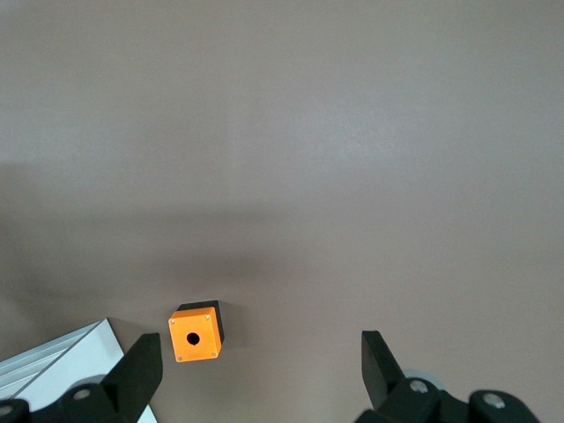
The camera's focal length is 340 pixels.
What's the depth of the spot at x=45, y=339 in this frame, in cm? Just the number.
63.5
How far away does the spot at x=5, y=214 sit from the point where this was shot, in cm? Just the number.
60.6
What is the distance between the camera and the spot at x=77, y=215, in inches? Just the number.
23.8
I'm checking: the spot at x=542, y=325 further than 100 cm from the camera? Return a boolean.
False
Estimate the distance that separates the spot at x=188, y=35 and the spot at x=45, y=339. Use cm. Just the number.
61.0
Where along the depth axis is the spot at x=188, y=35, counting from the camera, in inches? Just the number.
21.9
